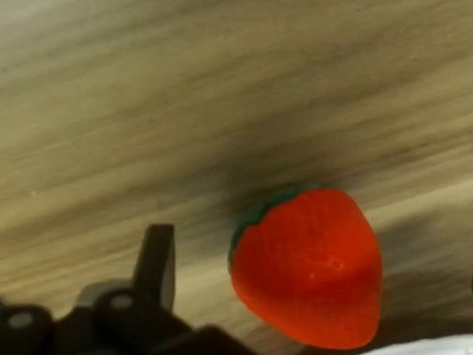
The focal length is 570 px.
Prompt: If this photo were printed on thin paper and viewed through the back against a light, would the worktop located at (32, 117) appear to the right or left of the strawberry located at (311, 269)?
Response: Right

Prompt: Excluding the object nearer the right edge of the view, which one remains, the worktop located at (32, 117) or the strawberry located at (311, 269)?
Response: The worktop

